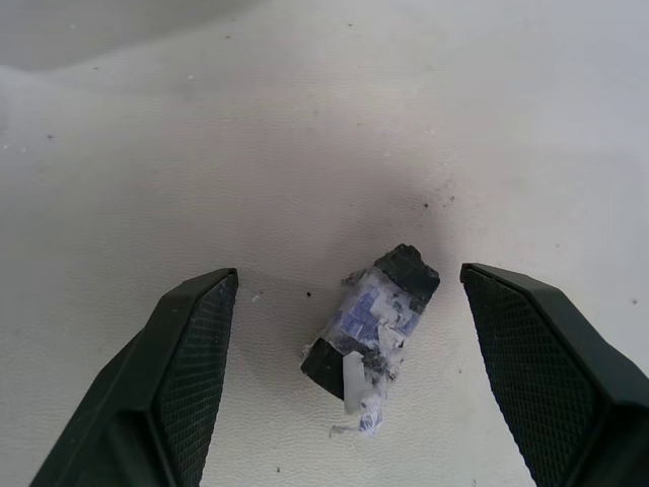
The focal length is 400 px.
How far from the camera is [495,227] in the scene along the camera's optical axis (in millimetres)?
117

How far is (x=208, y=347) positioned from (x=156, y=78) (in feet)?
0.239

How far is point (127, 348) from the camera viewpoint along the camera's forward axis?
6.6 centimetres

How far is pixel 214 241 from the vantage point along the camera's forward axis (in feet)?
0.335

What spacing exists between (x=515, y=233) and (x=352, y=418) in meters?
0.070

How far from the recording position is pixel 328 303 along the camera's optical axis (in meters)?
0.106

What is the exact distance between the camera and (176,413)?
0.209 feet

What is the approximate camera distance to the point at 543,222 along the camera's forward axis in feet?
0.393

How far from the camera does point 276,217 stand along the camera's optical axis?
10.6 cm

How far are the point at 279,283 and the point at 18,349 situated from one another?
0.062 metres

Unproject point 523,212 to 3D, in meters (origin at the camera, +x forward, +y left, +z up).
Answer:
(0.119, -0.061, 0.009)

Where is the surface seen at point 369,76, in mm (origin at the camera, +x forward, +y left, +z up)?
(117, -15, 49)

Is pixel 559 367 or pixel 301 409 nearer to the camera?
pixel 559 367

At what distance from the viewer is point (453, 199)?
11.5 cm

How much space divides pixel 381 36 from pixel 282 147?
0.048 metres

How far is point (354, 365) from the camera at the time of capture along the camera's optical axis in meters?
0.090

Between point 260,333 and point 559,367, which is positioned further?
point 260,333

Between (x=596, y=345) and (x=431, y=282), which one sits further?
(x=431, y=282)

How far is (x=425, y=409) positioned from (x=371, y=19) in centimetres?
11.3

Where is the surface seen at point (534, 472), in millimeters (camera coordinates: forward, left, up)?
(71, -39, -41)

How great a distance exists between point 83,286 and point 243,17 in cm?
8.4
